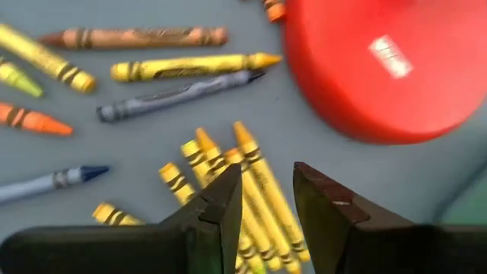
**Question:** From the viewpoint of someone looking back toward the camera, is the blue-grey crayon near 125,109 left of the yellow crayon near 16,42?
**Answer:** yes

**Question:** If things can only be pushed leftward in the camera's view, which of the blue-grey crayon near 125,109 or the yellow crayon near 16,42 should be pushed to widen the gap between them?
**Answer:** the yellow crayon

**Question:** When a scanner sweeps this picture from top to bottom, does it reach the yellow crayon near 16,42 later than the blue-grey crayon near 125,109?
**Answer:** no

